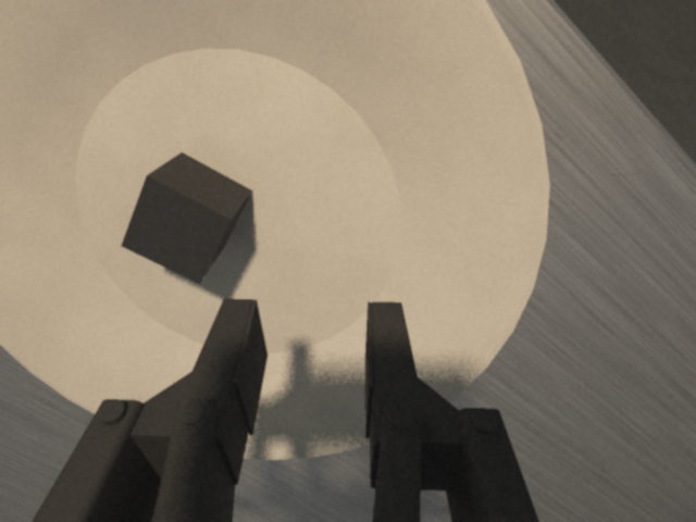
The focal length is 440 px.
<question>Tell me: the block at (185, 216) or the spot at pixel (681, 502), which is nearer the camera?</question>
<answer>block at (185, 216)</answer>
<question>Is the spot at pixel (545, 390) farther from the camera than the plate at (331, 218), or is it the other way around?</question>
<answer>spot at pixel (545, 390)</answer>
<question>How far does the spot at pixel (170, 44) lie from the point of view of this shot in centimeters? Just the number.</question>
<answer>14.9</answer>
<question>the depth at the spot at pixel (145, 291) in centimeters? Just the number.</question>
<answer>19.8</answer>
